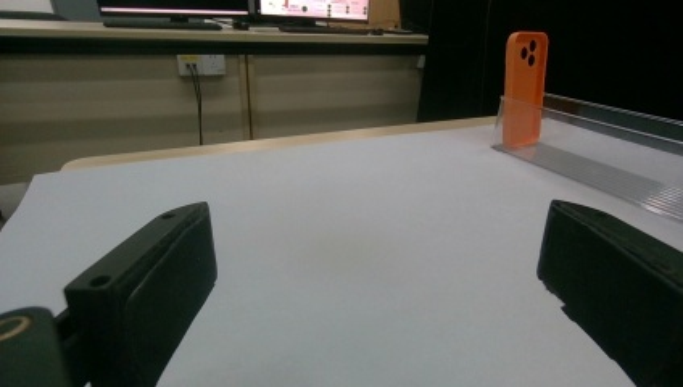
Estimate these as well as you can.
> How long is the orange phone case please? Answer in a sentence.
It measures roughly 154 millimetres.
